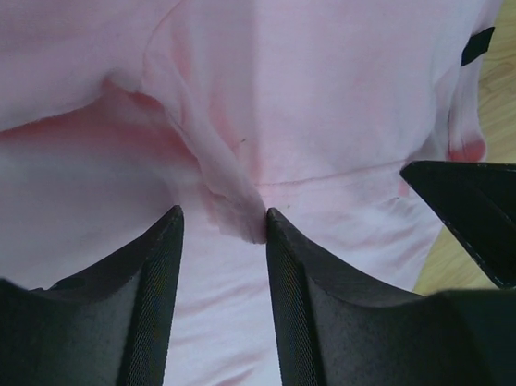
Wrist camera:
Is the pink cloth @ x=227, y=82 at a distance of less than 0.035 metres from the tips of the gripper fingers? No.
